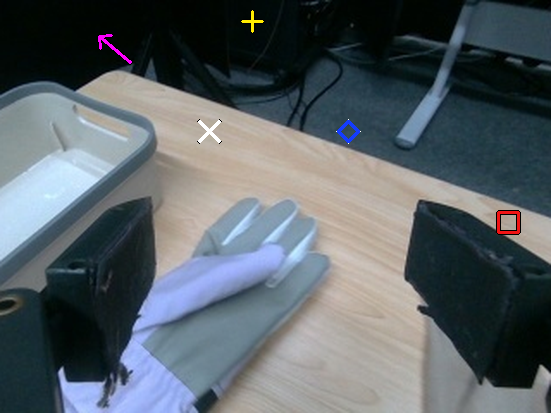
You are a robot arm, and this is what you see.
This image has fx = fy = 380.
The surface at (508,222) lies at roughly 0.391 meters from the camera.
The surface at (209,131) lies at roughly 0.478 meters from the camera.
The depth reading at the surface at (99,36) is 1.280 meters.
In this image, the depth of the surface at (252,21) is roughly 1.359 meters.
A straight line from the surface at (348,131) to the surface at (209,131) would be 1.096 meters long.
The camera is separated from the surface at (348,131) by 1.492 meters.
